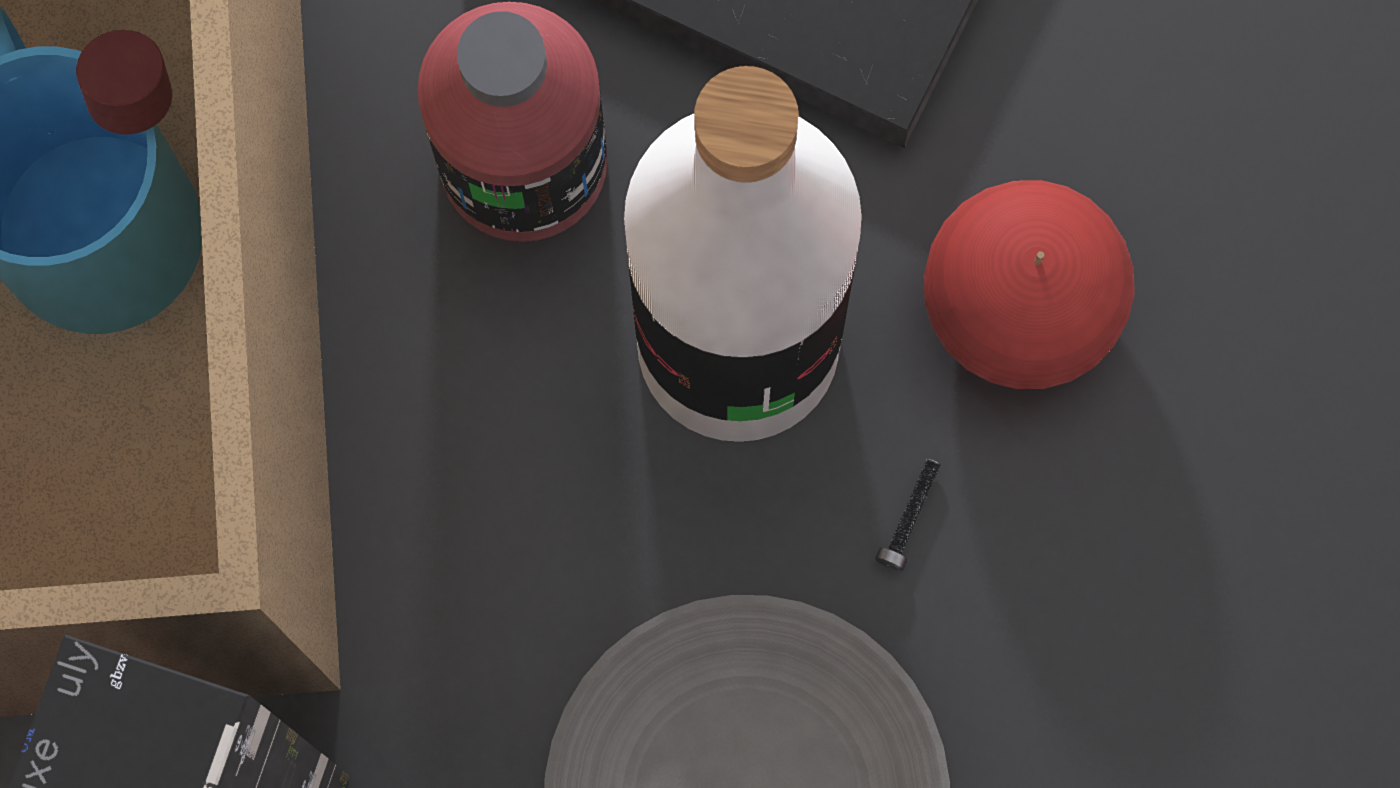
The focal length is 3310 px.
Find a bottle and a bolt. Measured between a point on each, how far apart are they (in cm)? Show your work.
Bottle: at (514, 120), depth ~ 114.2 cm
Bolt: at (908, 519), depth ~ 122.0 cm
Offset in the image plane ~ 19.9 cm
Depth offset = 122.0 - 114.2 = 7.8 cm
Total distance = sqrt(offset in the image plane**2 + depth offset**2) = sqrt(19.9**2 + 7.8**2) = 21.4 cm
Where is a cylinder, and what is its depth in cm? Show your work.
Position in the image: (124, 82)
Edge pixels: (108, 32), (141, 131)
Apparent span = sqrt((141 - 108)**2 + (131 - 32)**2) = 104 px
Actual span ~ 3.6 cm
Depth = focal length * actual span / apparent span = 3310 * 3.6 / 104 = 114.6 cm
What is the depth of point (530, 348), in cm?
124.2
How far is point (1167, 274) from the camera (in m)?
1.247
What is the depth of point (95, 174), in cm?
124.9
